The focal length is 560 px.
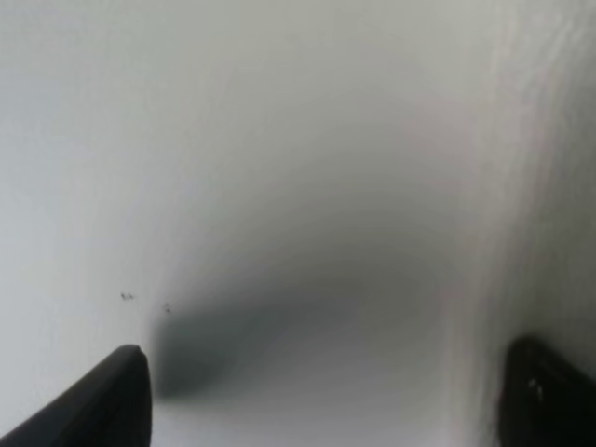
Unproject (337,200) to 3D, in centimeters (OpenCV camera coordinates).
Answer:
(0.8, -0.4, 11.6)

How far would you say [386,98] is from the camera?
0.110m

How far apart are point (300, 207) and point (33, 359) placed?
0.226 feet

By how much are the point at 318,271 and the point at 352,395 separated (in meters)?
0.029

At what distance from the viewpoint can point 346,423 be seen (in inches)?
4.95

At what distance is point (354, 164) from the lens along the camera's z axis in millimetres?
114

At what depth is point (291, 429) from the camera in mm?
127

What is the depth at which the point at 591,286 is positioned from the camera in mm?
113

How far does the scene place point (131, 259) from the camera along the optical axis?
4.77 inches

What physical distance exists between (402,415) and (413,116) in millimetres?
64

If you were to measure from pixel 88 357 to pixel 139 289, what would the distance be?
0.020 metres

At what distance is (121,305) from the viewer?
0.123 metres

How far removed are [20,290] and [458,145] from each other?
0.317 feet

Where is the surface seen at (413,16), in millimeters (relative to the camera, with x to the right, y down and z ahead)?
(22, -38, 105)

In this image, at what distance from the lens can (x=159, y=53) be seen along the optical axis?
0.112 metres

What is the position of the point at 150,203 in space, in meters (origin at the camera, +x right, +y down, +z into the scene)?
(-0.031, -0.004, 0.118)

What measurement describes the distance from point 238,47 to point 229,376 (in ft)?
0.229

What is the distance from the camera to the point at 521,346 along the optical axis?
0.107 m
